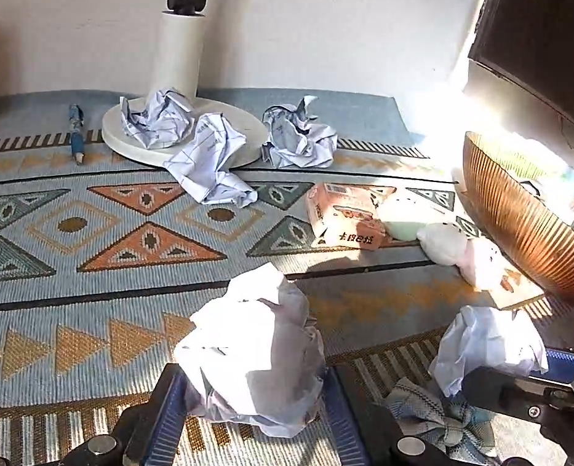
Report the depth value at the surface at (44, 438). (Unit: millimeters)
107
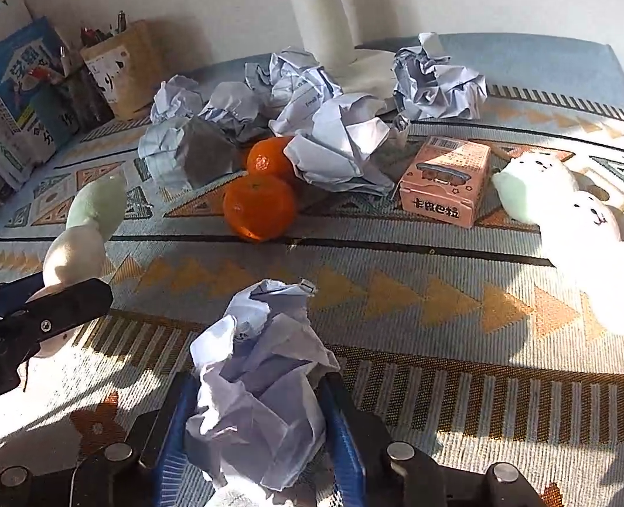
Report the depth value at the surface at (286, 43). (Unit: millimeters)
387
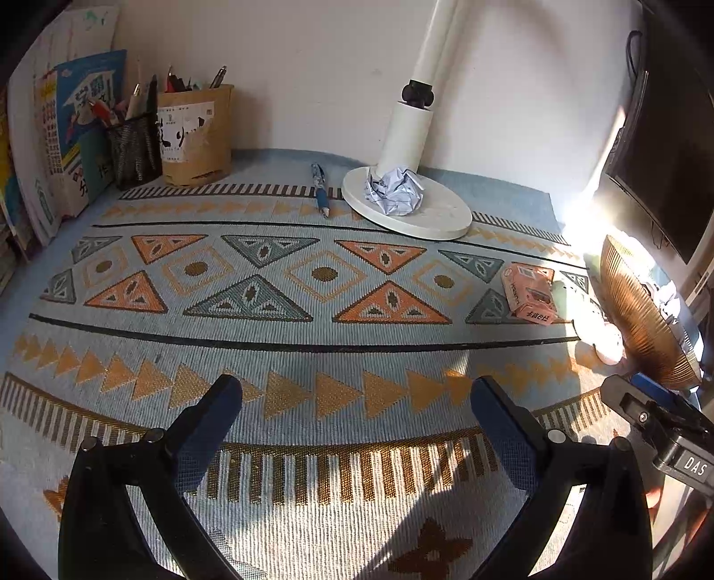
Report the depth value at the surface at (151, 254). (Unit: millimeters)
184
